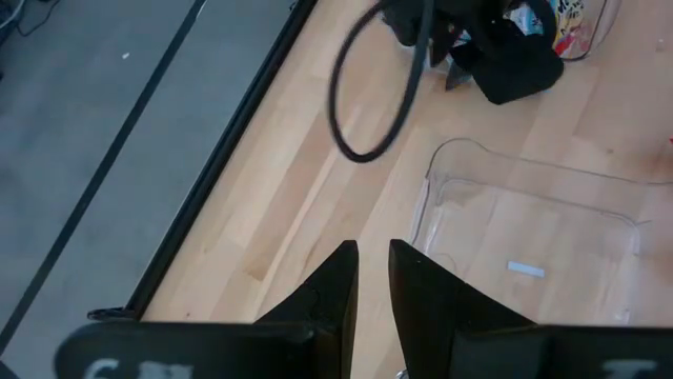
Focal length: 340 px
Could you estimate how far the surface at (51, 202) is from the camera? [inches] 64.5 in
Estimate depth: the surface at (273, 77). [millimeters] 551 mm
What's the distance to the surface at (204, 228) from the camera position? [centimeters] 51.3 cm
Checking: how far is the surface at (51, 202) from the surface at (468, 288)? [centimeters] 212.3 cm
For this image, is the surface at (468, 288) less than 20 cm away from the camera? Yes
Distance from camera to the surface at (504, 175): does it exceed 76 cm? No
